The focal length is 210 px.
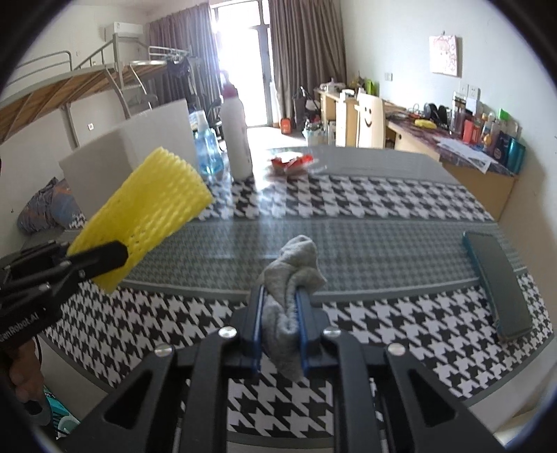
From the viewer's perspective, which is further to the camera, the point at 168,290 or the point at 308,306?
the point at 168,290

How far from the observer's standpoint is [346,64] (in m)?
2.483

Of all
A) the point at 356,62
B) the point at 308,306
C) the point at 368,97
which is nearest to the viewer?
the point at 308,306

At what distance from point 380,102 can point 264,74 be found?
10.200ft

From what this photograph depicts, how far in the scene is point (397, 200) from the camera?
0.288 meters

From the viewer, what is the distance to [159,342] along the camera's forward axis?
6.06 inches

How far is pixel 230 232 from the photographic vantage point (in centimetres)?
25.9

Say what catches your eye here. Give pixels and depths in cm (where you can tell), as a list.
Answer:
- dark flat case [497,278]
- bunched grey sock [290,275]: 11.7 cm
- red packet [292,162]: 34.9 cm

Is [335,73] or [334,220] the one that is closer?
[334,220]

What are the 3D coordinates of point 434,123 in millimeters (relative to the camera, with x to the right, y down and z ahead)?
(861, -631, 815)

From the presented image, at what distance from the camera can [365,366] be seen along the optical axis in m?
0.056

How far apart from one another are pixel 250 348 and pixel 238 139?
12.48 inches

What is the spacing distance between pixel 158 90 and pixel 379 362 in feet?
14.511

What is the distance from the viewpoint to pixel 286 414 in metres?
0.111

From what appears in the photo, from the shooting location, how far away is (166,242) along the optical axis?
10.06 inches

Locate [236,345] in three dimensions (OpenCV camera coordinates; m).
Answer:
(-0.016, 0.041, 0.073)

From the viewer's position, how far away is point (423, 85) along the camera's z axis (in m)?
0.993

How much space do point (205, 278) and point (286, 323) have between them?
139mm
